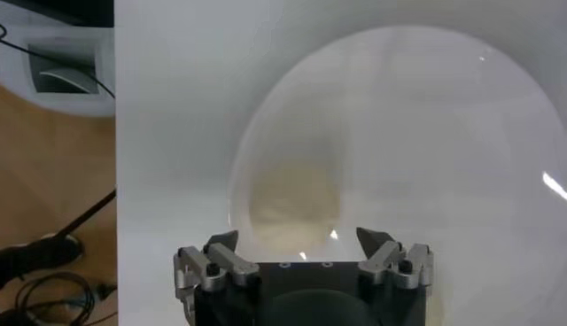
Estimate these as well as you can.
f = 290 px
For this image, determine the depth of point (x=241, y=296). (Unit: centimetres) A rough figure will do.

14 centimetres

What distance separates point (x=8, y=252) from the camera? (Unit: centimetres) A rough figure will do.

93 centimetres

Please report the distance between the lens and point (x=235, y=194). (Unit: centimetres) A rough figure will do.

27 centimetres

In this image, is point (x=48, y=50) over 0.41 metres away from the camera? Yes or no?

yes

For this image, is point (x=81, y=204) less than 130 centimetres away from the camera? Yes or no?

yes

